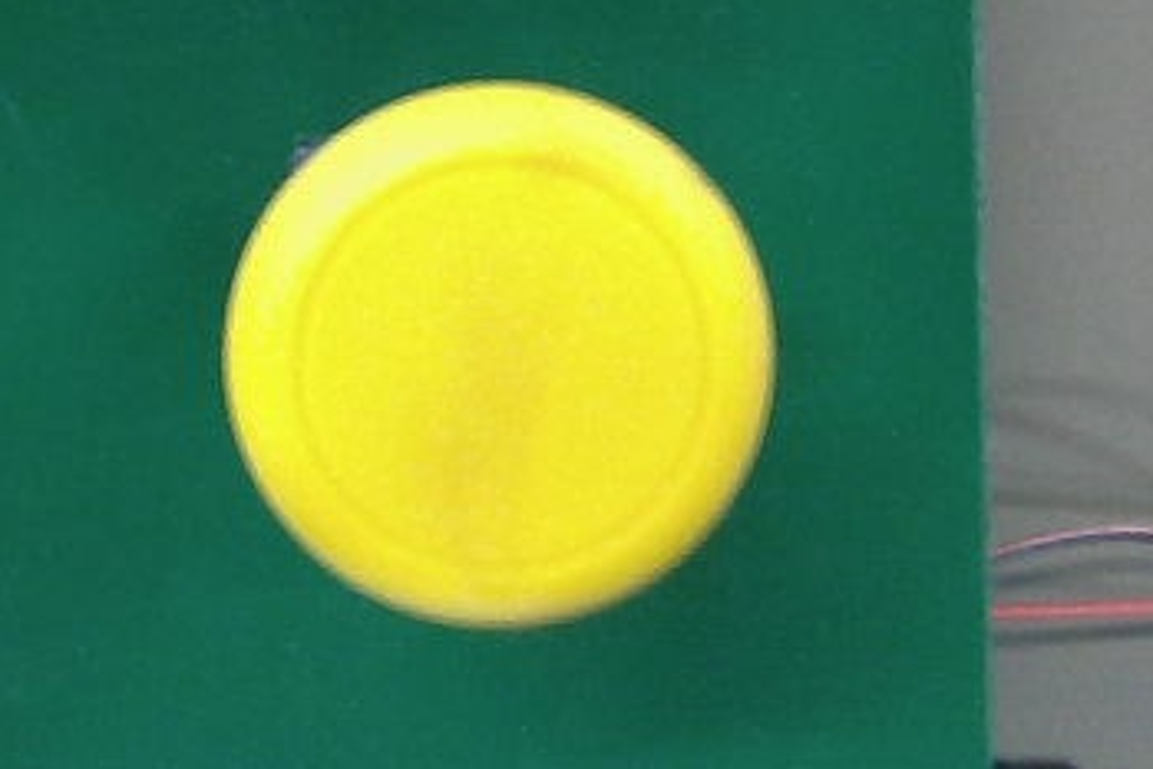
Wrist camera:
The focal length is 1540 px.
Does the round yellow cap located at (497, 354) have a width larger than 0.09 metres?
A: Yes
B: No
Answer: B
